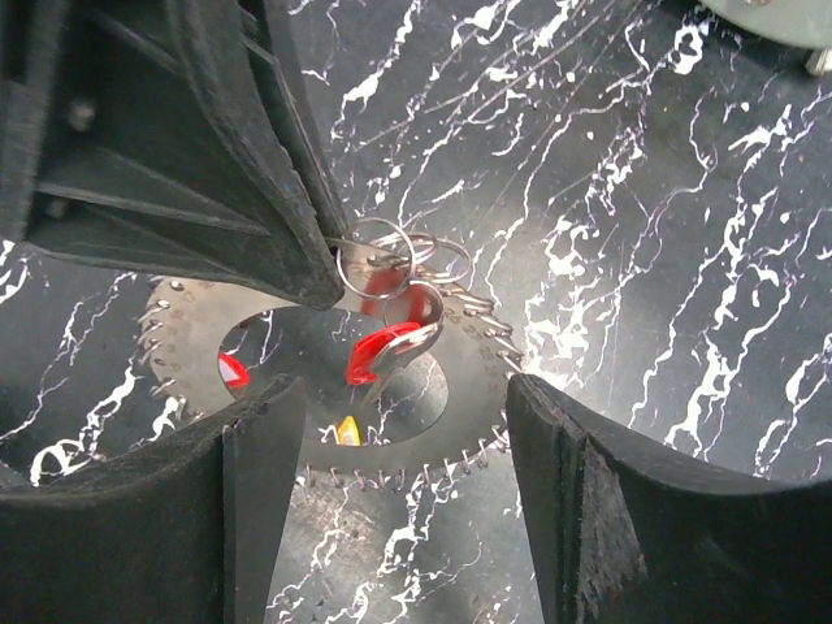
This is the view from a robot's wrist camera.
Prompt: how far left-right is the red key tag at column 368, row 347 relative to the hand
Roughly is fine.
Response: Left by 7 mm.

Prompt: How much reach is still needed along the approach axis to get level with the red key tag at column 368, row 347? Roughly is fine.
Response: 12 mm.

